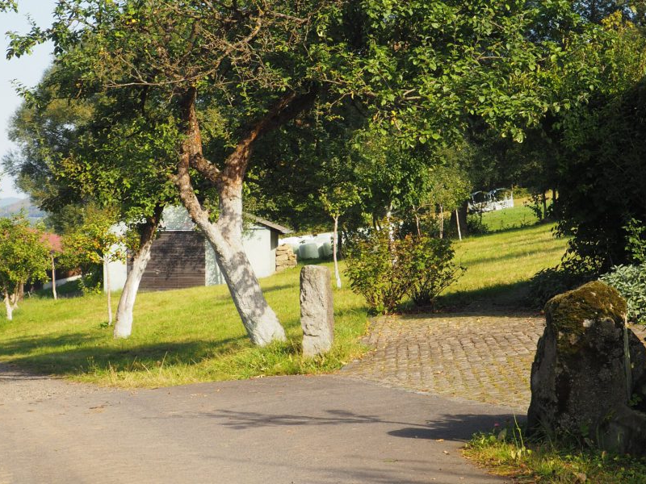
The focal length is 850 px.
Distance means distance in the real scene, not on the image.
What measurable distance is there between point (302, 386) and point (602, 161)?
23.5ft

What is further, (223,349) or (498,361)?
(223,349)

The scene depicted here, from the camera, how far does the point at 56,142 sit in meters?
53.7

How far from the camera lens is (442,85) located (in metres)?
12.7

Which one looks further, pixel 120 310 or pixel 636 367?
pixel 120 310

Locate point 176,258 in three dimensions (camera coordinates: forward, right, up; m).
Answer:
(43.86, -7.55, -0.85)

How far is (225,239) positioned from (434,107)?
14.2ft

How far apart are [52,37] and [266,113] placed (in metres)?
3.68

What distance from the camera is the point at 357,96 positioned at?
568 inches

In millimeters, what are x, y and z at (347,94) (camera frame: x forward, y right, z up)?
(13529, 392, 2343)

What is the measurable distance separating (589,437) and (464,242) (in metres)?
37.4

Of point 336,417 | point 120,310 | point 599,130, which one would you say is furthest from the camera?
point 120,310

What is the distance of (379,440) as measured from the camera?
24.1ft

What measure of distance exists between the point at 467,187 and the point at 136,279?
25.0m

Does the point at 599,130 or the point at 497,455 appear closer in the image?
the point at 497,455

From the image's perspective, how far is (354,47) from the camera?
579 inches

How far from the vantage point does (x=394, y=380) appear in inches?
435

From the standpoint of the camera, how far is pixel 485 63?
14.9 metres

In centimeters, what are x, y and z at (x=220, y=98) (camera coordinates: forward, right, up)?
(1571, -190, 264)

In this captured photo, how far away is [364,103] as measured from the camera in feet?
45.8

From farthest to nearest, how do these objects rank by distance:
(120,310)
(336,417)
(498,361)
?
(120,310) > (498,361) > (336,417)

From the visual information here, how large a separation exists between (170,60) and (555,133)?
7.12 metres

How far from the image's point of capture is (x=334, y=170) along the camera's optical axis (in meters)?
17.0
